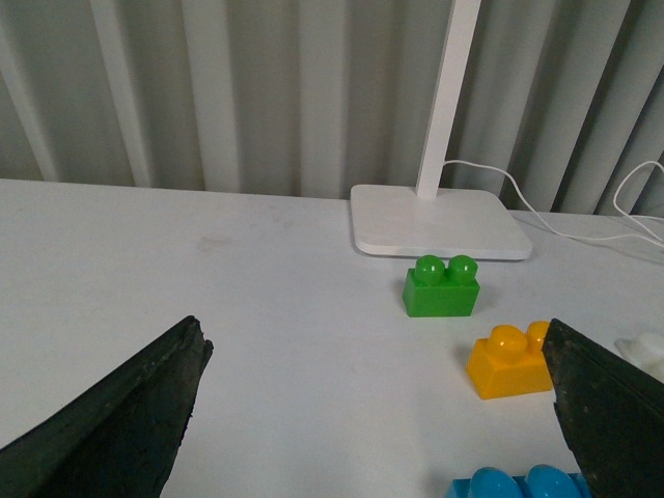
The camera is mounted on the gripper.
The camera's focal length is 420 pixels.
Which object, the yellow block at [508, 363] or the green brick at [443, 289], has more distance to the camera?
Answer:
The green brick is the more distant one.
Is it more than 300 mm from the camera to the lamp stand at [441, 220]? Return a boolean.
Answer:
true
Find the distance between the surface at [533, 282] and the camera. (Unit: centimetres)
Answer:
It's roughly 46.7 cm from the lens.
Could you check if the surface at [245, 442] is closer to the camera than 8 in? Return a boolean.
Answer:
false
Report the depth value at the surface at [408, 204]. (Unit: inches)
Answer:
Estimated at 22.5 in.
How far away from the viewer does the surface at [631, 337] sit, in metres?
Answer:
Roughly 0.400 m.
